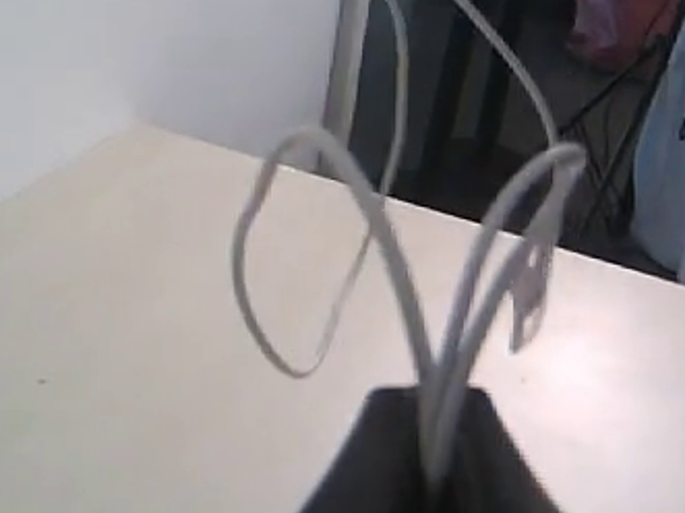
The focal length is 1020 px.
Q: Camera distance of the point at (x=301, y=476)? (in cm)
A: 59.0 cm
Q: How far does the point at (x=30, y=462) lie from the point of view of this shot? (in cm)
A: 57.5 cm
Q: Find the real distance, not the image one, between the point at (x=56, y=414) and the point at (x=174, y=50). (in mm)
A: 474 mm
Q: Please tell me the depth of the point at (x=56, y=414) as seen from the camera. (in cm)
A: 60.9 cm
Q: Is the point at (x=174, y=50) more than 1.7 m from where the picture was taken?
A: no
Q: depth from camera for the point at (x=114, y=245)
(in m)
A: 0.772 m
